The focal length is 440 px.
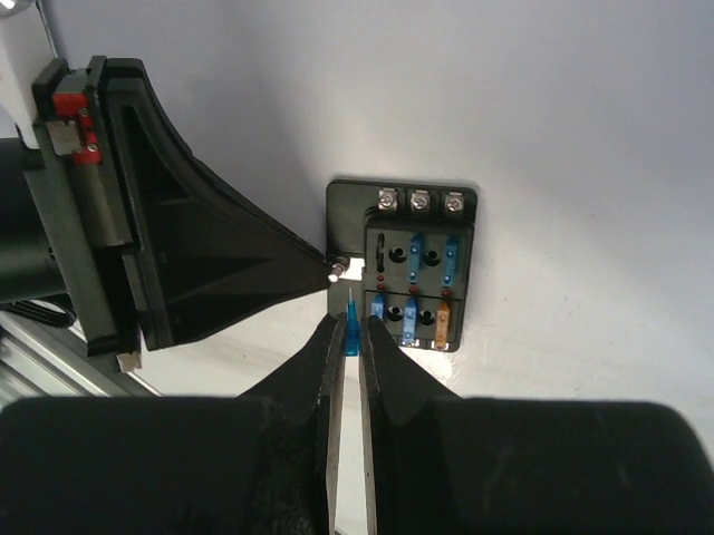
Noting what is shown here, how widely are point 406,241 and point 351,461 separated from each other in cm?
16.5

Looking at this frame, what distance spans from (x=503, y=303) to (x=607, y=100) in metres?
0.097

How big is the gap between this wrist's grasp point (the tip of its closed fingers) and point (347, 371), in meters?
0.107

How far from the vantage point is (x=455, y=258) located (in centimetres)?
18.7

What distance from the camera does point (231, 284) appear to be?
0.579 feet

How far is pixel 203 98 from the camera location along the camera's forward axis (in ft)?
0.668

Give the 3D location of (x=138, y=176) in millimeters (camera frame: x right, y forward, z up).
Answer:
(-66, 129, 28)

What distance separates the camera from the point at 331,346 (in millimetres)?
112

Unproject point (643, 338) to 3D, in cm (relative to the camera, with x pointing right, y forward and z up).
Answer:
(13.3, 20.4, -3.2)

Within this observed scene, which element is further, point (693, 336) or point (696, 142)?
point (693, 336)

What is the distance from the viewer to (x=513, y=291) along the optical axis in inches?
8.21

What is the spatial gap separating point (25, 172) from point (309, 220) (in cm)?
12.0

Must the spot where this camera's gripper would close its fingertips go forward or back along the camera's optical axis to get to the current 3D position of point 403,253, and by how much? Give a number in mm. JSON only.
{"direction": "forward", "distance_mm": 46}

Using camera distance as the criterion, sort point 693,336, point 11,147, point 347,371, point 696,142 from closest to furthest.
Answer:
point 11,147 < point 696,142 < point 693,336 < point 347,371

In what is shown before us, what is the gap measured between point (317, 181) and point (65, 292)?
0.111m

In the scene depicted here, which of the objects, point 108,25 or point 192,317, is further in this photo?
point 108,25

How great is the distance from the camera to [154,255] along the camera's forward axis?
0.478 feet

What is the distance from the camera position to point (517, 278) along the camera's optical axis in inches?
8.09

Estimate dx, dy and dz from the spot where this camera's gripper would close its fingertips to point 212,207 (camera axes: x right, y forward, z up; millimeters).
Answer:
(-46, 4, 40)

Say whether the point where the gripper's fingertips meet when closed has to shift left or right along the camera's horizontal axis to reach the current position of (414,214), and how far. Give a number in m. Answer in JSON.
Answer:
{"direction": "right", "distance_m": 0.030}

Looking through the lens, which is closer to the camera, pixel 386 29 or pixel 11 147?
pixel 11 147

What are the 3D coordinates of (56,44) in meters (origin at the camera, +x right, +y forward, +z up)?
(-0.148, 0.211, 0.110)

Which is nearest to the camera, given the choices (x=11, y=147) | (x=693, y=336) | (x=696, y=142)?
(x=11, y=147)

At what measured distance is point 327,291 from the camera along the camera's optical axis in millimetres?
231

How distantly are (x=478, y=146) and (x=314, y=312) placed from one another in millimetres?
119

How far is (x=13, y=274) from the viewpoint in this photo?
0.136 m

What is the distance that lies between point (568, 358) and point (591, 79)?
12.8 centimetres
